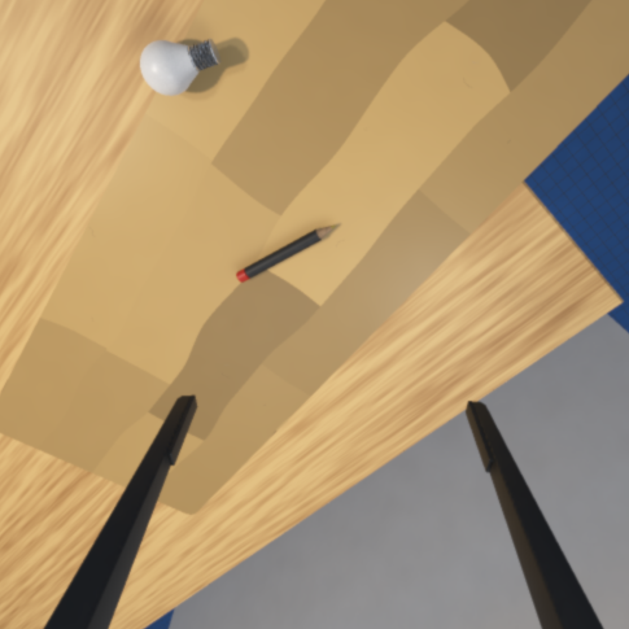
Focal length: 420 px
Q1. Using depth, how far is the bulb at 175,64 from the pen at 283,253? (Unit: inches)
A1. Around 5.2in, point to point.

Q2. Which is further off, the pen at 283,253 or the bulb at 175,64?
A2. The pen is deeper.

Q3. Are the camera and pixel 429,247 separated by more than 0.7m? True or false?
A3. False.

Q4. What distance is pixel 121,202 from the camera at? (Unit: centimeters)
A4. Estimated at 30.3cm.

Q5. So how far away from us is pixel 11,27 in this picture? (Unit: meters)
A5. The camera is 0.251m from pixel 11,27.

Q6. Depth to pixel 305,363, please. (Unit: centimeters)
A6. 37.1cm.

